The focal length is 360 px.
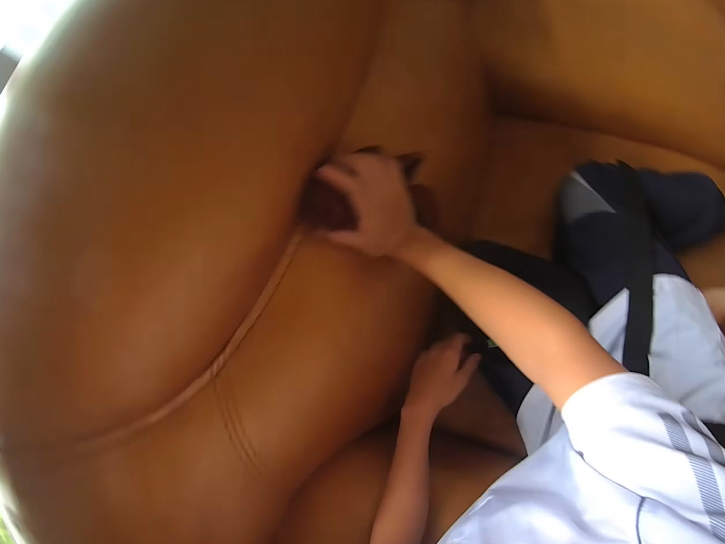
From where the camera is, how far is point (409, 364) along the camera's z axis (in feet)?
1.421

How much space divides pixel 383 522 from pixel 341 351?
0.638ft

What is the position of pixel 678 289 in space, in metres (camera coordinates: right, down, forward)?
(0.336, 0.012, 0.267)

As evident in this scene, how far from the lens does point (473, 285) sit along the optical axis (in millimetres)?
283

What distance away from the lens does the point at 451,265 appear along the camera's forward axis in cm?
30.8

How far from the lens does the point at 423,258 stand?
337 millimetres

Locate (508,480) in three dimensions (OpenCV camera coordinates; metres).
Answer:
(0.115, 0.166, 0.230)

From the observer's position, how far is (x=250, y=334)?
326 millimetres

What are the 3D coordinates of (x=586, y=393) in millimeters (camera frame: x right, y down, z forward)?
(129, 69, 166)

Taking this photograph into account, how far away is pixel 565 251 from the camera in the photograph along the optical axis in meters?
0.415

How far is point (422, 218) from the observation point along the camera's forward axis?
0.421 metres

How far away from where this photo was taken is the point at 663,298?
0.883 ft

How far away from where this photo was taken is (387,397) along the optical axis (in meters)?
0.414

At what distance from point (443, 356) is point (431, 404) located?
2.57 inches
